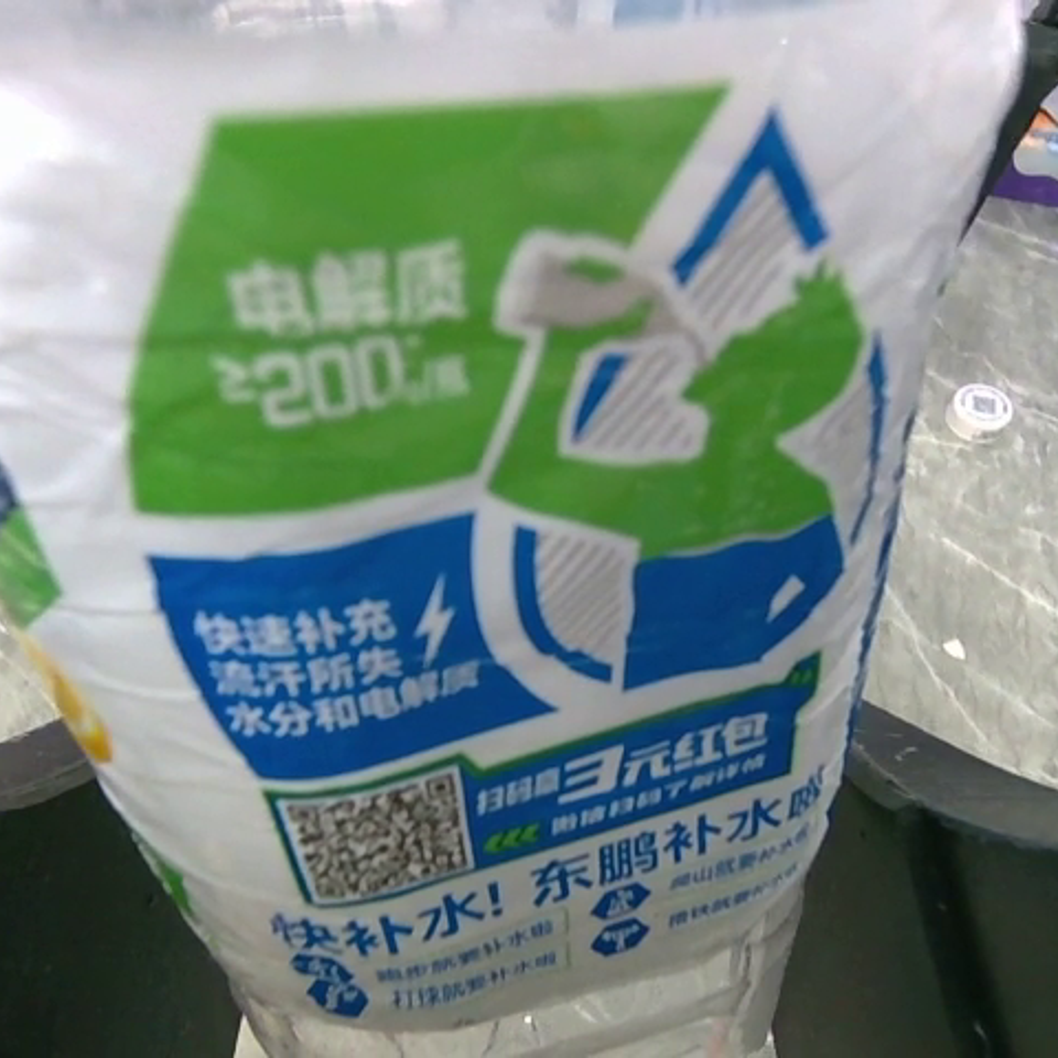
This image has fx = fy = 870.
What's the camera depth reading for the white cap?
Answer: 17.3 inches.
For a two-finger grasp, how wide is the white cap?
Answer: 1.1 inches.
